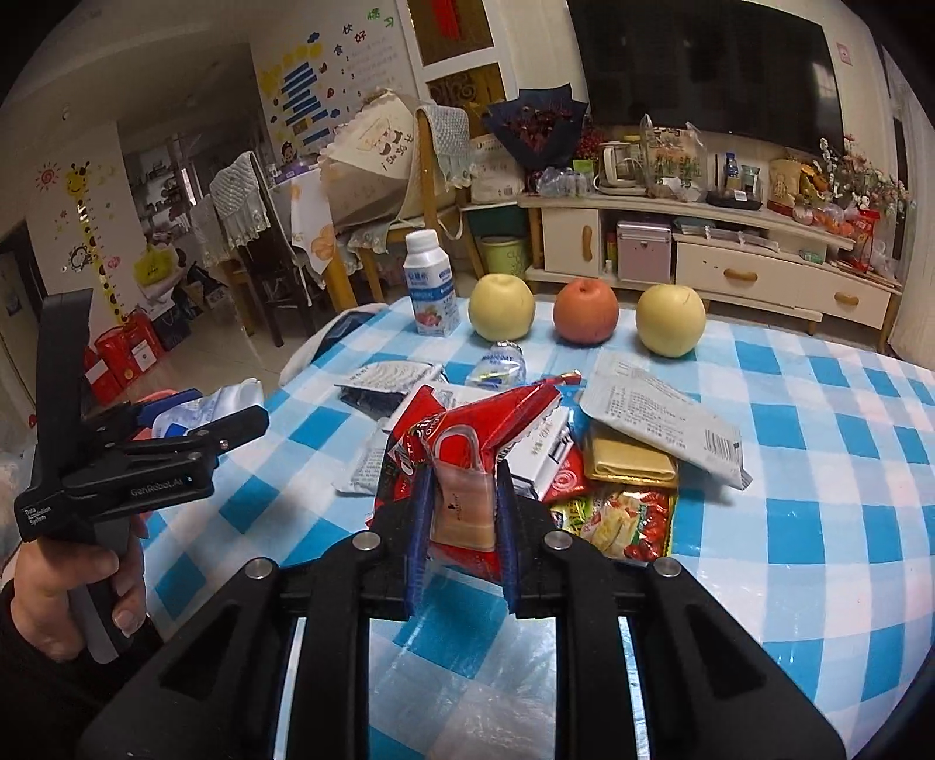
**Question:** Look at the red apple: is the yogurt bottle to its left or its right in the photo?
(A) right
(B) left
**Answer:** B

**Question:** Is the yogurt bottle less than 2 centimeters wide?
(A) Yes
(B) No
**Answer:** B

